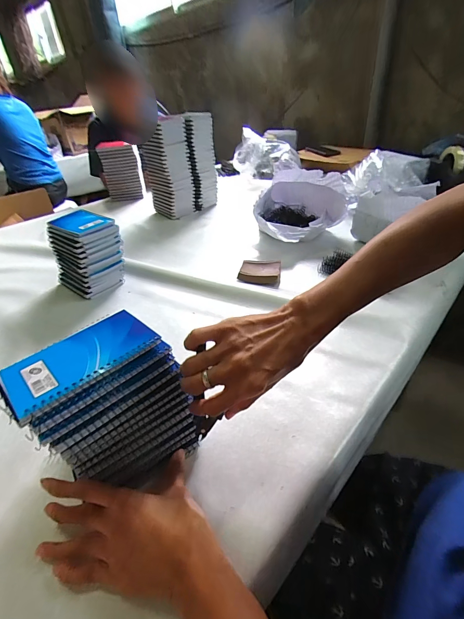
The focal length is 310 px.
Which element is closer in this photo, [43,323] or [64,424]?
[64,424]

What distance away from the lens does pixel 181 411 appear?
1.137 ft

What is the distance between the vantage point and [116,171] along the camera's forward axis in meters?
1.262

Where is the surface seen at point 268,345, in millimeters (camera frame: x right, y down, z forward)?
(33, 32, 282)

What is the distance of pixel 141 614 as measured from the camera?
25.3cm

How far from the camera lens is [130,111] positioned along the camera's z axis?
4.915ft

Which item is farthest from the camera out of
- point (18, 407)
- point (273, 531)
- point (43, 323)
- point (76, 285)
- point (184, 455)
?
point (76, 285)

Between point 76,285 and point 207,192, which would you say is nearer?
point 76,285

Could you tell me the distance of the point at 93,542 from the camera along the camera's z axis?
0.278 m

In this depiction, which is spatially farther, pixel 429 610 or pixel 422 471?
pixel 422 471

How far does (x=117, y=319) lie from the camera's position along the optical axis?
1.137ft

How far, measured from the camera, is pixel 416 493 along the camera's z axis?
449 mm

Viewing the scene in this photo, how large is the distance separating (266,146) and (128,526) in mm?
1442

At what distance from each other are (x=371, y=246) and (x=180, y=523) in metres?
0.311

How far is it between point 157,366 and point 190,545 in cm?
15.1

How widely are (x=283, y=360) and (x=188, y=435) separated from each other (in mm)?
159

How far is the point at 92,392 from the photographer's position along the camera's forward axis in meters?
0.275

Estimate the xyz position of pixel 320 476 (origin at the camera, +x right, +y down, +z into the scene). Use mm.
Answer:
(95, 178, 330)

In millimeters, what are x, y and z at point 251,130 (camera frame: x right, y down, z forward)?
(84, -769, 1334)

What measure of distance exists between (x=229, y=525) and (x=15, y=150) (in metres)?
2.417

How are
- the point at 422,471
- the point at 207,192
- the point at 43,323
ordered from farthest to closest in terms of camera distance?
1. the point at 207,192
2. the point at 43,323
3. the point at 422,471

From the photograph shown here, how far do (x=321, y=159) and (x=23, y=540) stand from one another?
156.4cm

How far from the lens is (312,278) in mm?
744
